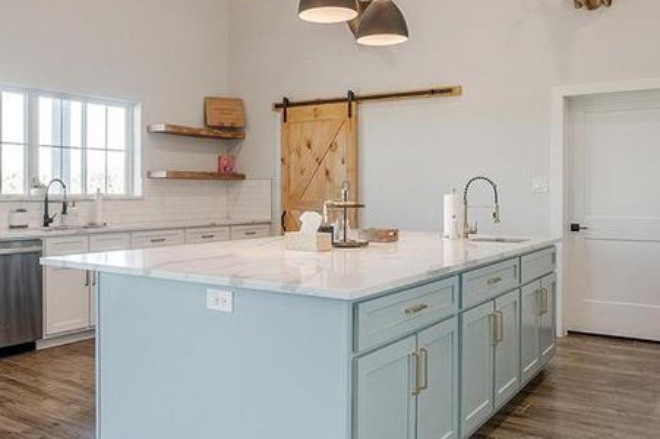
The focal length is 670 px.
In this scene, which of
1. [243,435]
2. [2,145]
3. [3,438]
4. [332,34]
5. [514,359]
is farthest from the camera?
[332,34]

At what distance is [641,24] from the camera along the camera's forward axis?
548 centimetres

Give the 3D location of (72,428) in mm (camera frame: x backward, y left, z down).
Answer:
(-3276, 1308, 1060)

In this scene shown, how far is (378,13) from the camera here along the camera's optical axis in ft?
12.0

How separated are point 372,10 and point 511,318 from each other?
177 cm

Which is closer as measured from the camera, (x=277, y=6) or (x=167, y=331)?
(x=167, y=331)

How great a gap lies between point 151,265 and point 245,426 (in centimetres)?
69

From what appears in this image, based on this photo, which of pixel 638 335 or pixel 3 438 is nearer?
pixel 3 438

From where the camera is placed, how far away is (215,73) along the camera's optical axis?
730 cm

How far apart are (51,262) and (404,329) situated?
1347 mm

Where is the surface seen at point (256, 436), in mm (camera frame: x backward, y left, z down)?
(-2316, 259, 747)

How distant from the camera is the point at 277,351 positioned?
2261 millimetres

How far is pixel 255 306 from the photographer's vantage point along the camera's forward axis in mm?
2298

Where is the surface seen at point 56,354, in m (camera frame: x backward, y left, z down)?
(-4.70, 2.00, 0.99)

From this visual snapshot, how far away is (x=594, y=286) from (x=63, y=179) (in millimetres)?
4546

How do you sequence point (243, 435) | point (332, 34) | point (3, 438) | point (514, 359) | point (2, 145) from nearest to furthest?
point (243, 435) → point (3, 438) → point (514, 359) → point (2, 145) → point (332, 34)

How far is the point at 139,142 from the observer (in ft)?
20.9

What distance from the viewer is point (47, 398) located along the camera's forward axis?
3710 mm

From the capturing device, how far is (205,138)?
23.5 feet

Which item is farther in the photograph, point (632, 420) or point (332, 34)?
point (332, 34)

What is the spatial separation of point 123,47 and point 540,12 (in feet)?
12.0

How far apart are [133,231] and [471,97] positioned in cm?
315

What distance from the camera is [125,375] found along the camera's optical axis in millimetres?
2652
